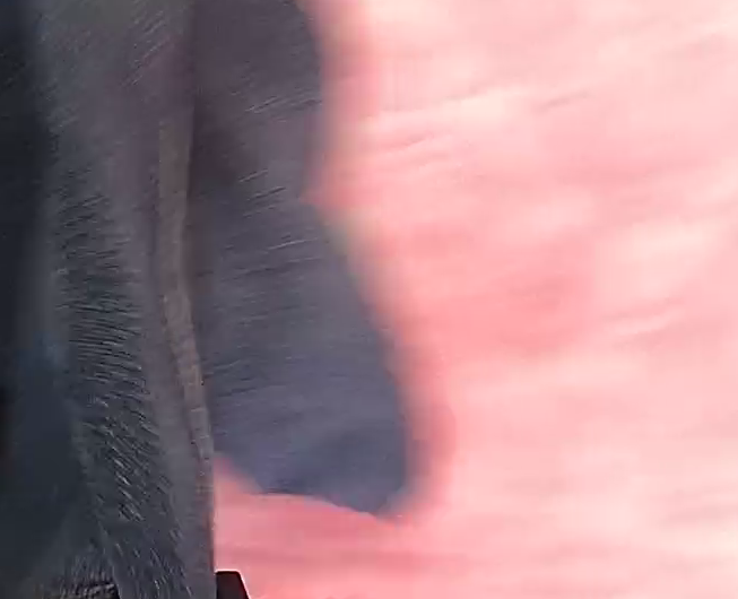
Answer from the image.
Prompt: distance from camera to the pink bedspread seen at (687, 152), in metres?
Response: Approximately 0.466 m.

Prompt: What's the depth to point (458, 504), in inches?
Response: Approximately 14.3 in.

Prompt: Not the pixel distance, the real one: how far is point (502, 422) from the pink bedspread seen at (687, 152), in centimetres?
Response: Approximately 20.8 cm.

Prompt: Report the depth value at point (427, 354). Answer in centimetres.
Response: Approximately 40.0 cm.

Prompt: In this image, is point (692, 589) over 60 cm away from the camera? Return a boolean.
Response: False

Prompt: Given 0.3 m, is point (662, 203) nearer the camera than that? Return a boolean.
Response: False

